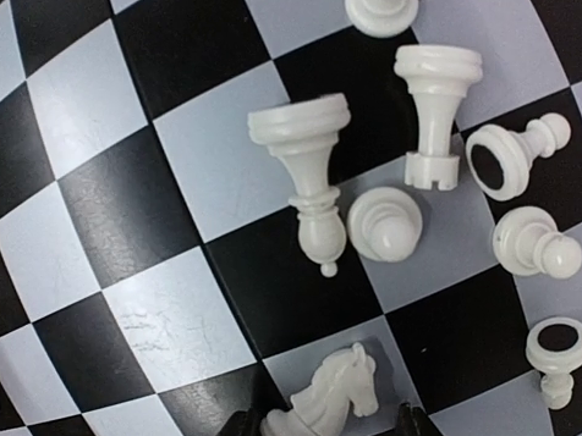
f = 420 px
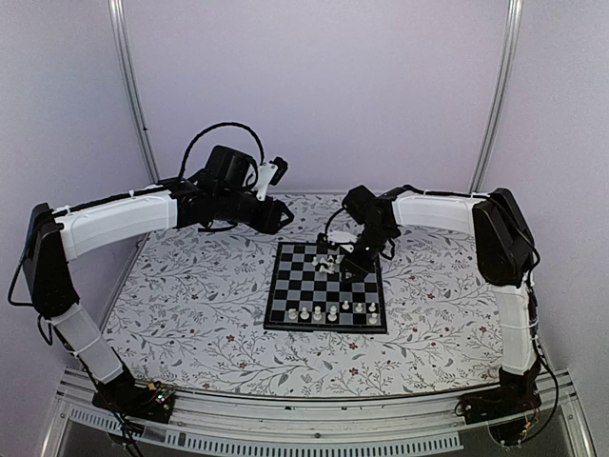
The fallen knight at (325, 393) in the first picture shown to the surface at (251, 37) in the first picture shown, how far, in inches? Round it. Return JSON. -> {"value_in": 3}
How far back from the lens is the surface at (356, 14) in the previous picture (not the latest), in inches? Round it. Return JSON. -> {"value_in": 3}
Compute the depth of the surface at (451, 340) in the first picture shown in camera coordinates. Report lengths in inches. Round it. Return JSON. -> {"value_in": 4}
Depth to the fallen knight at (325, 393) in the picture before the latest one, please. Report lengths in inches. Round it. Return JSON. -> {"value_in": 4}
